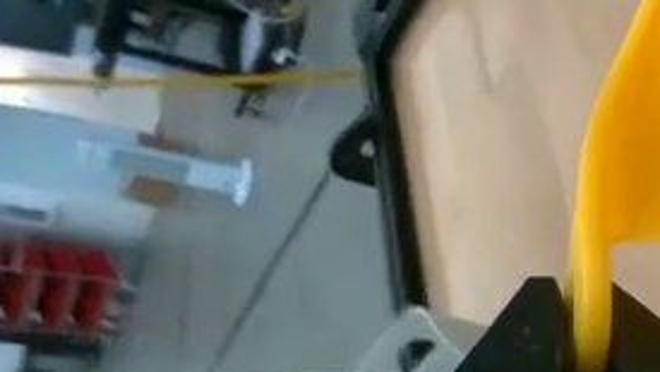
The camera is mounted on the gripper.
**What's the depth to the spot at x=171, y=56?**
448.6cm

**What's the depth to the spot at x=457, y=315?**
50.1cm

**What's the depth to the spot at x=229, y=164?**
472.1cm

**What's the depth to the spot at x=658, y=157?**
13.0cm

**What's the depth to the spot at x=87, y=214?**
552.5cm

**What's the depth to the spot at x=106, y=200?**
552.3cm

